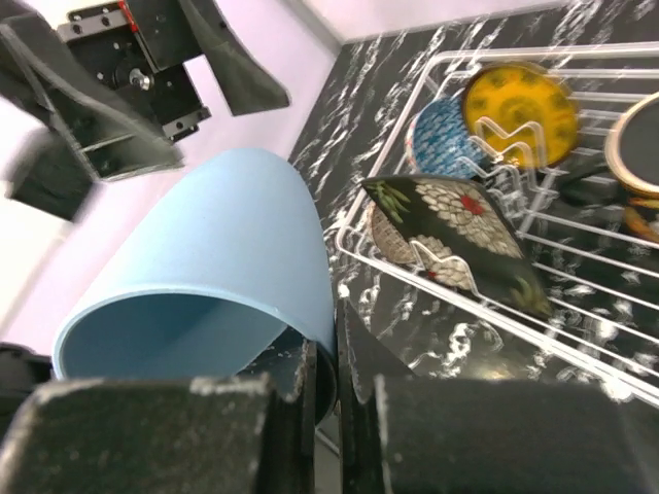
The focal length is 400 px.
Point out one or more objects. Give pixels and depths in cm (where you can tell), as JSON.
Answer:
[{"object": "light-blue cup", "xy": [206, 257], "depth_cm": 10.1}, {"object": "black square floral plate", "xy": [453, 216], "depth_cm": 43.3}, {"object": "white wire dish rack", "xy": [494, 314]}, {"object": "yellow plate", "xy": [518, 111], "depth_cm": 48.7}, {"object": "blue bowl", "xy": [445, 139], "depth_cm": 54.3}]

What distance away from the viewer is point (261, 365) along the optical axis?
0.269ft

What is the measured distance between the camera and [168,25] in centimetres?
29.3

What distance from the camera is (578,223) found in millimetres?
475

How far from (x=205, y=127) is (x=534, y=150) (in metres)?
0.599

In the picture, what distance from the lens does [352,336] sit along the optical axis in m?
0.099

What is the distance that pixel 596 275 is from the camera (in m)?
0.444

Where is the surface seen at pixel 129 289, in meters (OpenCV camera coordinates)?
(-0.046, 0.009, 0.091)

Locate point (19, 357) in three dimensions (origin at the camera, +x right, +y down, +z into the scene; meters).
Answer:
(-0.338, 0.114, 0.428)

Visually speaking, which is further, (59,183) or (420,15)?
(420,15)

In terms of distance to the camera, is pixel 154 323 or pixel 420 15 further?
pixel 420 15

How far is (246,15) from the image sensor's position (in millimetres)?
790

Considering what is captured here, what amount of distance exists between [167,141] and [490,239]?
0.318m

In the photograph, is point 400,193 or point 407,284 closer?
point 400,193

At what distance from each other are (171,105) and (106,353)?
0.800ft

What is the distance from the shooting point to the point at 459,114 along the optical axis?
21.23 inches

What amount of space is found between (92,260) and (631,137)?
80.2 cm

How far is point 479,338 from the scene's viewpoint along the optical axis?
0.503 m
